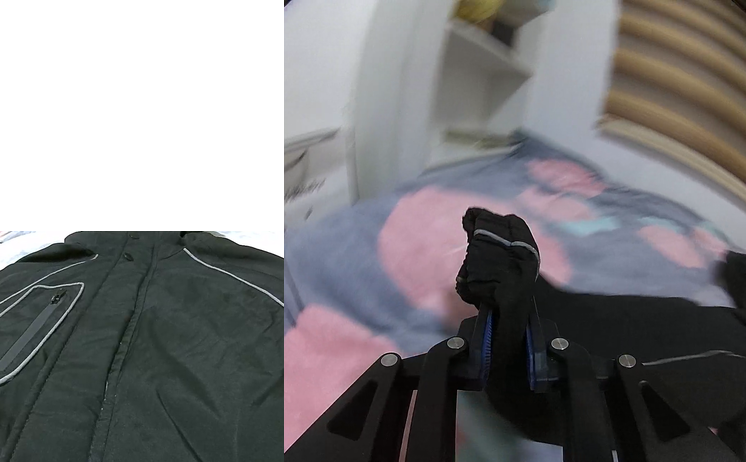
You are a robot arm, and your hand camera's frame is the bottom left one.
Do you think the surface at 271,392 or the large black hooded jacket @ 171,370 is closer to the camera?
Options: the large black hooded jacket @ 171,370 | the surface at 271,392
the surface at 271,392
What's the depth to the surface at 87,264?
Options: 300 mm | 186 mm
300 mm
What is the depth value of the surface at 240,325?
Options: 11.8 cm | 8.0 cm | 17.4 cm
17.4 cm
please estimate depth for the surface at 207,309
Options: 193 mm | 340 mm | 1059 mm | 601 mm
193 mm
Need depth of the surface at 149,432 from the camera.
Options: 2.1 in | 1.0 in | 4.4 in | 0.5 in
4.4 in
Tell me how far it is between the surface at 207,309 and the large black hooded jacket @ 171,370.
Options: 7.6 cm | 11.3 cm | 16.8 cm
7.6 cm
